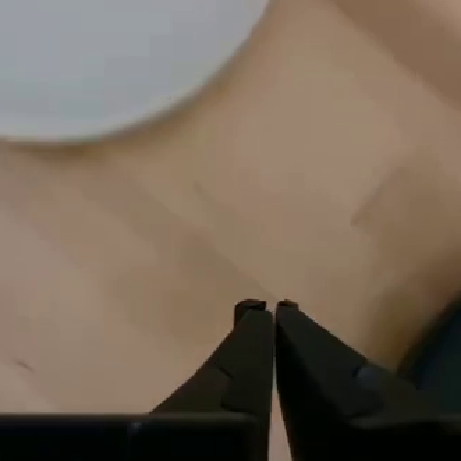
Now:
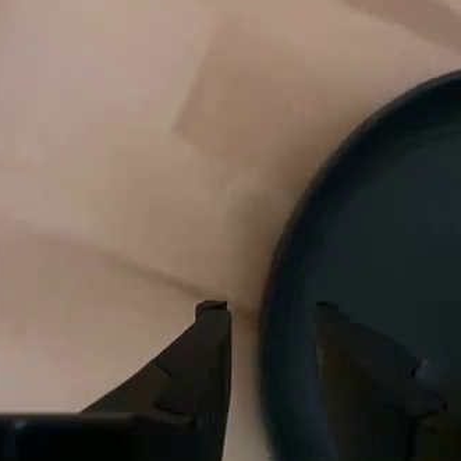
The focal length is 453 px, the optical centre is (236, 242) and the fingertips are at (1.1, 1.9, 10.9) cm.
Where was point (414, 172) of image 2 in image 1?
out of view
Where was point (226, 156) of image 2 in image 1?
[387, 252]
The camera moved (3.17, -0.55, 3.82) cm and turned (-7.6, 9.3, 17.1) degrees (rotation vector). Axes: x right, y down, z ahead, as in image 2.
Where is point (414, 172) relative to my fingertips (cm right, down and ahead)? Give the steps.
Same point in image 1: out of view, so can't triangulate
Depth by eye: about 17.5 cm
Right of the camera = (x - centre x) * depth / focal length = (414 - 236) * 17.5 / 453 = 6.9 cm
Down from the camera = (y - centre y) * depth / focal length = (172 - 242) * 17.5 / 453 = -2.7 cm
From the fingertips = (right, down, depth) - fingertips = (6.9, -2.7, 17.5) - (1.1, 1.9, 10.9) = (5.8, -4.6, 6.6) cm
If I closed now, would that point be between the fingertips? no
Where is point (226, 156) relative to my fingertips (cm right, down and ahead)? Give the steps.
Same point in image 1: (387, 252)
Lens distortion: small
Corrected for the turn = (387, 252) rotated by (7.6, -9.3, -17.1) degrees = (299, 160)
Parallax in x = 299 - 226 = 73 px
Pixels from centre = 299 - 236 = 63 px
Depth = (focal length * move right - pixels from centre * move ahead) / parallax = (453 * 3.17 - 63 * 3.82) / 73 = (1436.01 - 240.66) / 73 = 1195.35 / 73 = 16.4 cm
Right of the camera = (x - centre x) * depth / focal length = (226 - 236) * 16.4 / 453 = -0.4 cm
Down from the camera = (y - centre y) * depth / focal length = (156 - 242) * 16.4 / 453 = -3.1 cm
From the fingertips = (right, down, depth) - fingertips = (-0.4, -3.1, 16.4) - (1.1, 1.9, 10.9) = (-1.5, -5.0, 5.5) cm
If I closed now, would that point be between the fingertips? no
